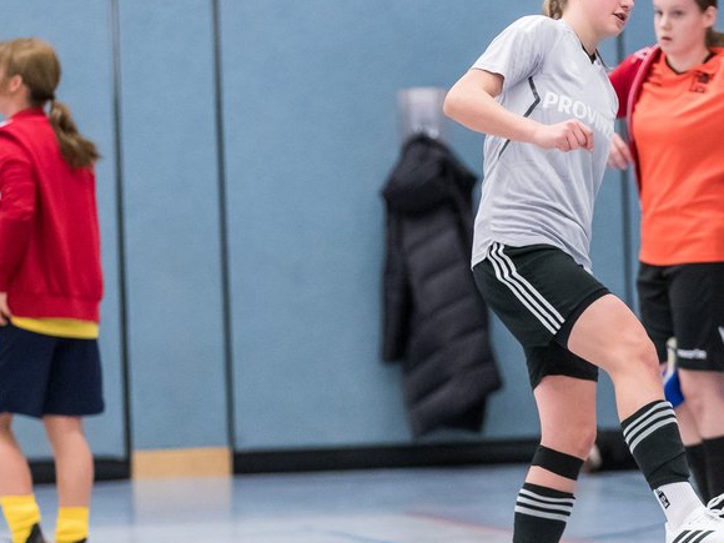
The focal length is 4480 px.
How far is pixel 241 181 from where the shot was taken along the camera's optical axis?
82.2 ft

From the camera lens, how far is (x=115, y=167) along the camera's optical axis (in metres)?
24.7

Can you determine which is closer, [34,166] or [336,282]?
[34,166]

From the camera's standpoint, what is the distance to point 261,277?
2513 cm

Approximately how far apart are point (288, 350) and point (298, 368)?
0.12 metres

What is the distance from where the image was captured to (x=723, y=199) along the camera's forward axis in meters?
15.0

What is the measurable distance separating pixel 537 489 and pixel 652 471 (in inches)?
25.0

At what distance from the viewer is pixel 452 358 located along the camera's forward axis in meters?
24.6

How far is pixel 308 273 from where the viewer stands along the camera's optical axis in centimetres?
2516

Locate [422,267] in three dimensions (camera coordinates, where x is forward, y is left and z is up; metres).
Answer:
(24.58, -0.33, 0.02)

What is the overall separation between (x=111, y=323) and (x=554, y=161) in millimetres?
14071

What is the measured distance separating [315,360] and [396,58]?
1757 mm

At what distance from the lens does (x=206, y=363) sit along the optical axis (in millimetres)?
25064

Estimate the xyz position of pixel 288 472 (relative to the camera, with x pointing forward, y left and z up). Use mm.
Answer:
(25292, 412, -1133)

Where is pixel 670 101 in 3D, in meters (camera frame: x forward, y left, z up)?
(15.23, -1.05, 0.58)

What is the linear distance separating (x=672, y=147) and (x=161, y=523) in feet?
17.5

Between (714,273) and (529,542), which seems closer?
(529,542)

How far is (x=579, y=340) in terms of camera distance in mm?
10596

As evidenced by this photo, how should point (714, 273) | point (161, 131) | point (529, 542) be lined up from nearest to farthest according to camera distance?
point (529, 542) → point (714, 273) → point (161, 131)

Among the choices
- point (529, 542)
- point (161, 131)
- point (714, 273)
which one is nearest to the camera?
point (529, 542)

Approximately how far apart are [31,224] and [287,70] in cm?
965

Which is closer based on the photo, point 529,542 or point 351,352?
point 529,542

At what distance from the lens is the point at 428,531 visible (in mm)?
18277
